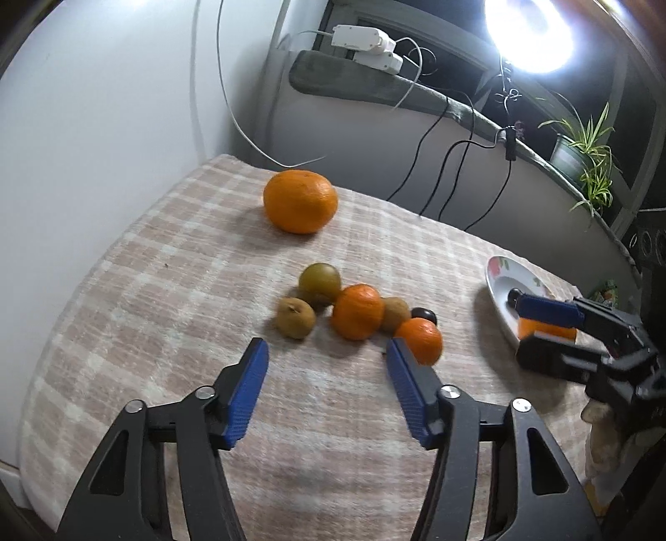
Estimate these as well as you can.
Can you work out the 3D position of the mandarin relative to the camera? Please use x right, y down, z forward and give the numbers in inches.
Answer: (0.7, 0.9, 6.5)
